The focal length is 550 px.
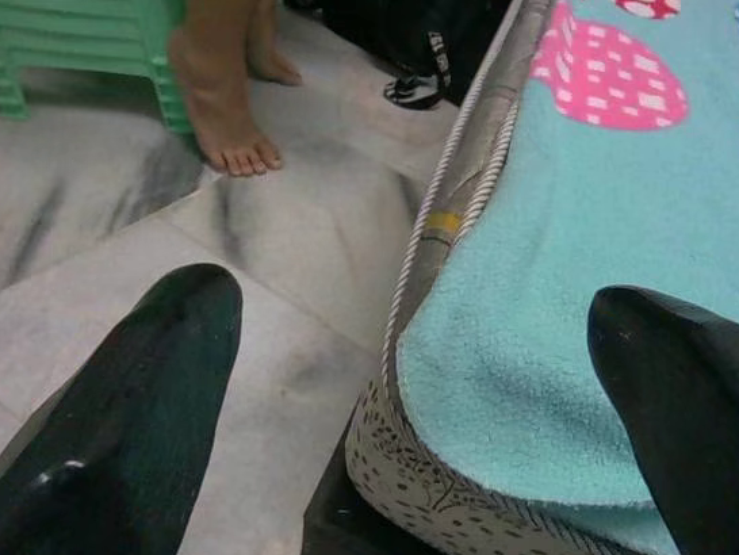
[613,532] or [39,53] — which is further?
[39,53]

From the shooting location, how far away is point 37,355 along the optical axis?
67.6 centimetres

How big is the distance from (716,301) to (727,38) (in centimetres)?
30.0

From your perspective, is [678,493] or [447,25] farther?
[447,25]

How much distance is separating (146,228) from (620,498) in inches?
29.34

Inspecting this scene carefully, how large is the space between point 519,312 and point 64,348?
63.8cm

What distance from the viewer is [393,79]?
1.048 metres

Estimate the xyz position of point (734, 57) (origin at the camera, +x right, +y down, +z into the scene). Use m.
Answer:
(0.278, -0.168, 0.407)

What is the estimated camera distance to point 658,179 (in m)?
0.298

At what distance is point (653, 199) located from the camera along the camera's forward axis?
28.6 centimetres

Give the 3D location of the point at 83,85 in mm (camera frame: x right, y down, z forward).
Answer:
(-496, -333, 954)

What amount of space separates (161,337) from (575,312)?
0.643 ft

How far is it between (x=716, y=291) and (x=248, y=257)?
2.091ft

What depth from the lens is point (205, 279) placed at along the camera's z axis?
0.296 feet

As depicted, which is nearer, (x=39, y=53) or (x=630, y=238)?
(x=630, y=238)

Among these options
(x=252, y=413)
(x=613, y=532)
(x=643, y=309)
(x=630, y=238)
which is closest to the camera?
(x=643, y=309)

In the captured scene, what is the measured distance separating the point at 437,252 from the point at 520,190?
5.3 cm

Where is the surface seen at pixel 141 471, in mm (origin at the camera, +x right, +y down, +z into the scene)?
(-26, 22, 63)

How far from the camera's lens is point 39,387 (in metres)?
0.654

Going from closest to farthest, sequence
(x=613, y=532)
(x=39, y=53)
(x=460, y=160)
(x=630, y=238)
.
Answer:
(x=613, y=532) < (x=630, y=238) < (x=460, y=160) < (x=39, y=53)

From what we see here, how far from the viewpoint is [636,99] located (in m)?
0.349

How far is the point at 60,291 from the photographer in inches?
28.81

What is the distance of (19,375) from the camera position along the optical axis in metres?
0.660
